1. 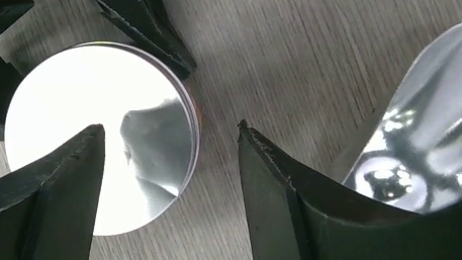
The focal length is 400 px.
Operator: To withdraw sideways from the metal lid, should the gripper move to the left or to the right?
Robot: right
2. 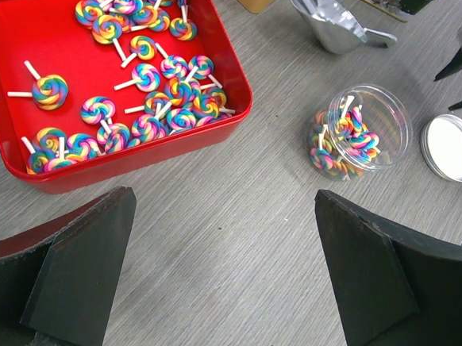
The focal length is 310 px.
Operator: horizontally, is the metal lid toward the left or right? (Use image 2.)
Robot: right
